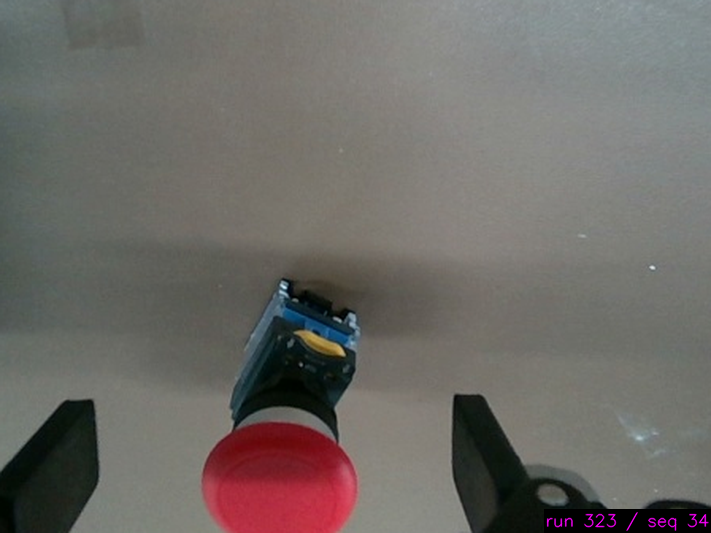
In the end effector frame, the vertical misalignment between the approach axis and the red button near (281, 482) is 0.9 cm down.
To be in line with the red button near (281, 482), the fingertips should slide 0.2 cm right.
